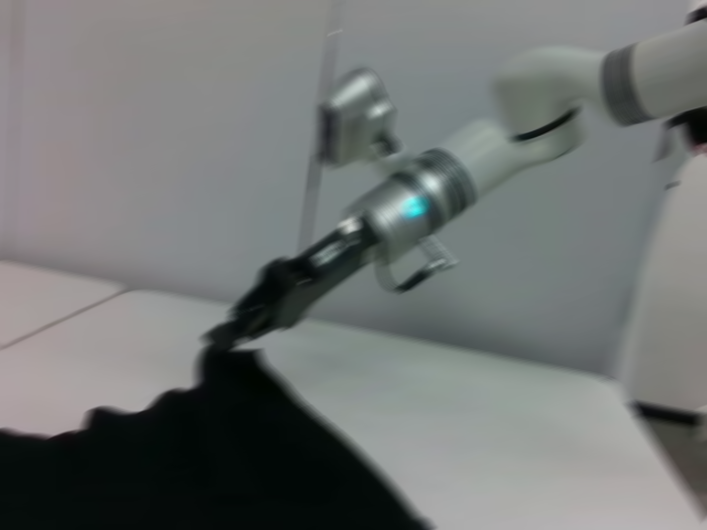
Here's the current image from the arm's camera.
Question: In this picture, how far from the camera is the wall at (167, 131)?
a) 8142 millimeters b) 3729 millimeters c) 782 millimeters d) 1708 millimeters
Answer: c

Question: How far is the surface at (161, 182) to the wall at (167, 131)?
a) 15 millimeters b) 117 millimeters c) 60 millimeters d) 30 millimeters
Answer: c

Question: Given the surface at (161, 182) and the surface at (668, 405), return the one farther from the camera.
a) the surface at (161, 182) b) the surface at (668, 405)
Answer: b

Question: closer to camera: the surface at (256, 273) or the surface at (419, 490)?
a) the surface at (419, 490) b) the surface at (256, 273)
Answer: a

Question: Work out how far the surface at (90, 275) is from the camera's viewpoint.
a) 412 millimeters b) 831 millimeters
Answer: b

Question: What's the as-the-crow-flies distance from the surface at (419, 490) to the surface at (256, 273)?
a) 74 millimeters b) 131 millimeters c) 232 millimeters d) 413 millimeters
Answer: d

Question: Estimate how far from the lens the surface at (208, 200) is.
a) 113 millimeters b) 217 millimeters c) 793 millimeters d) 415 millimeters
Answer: c

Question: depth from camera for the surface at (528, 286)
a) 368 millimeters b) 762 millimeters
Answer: b

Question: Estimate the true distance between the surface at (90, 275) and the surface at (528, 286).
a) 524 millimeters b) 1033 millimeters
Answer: a

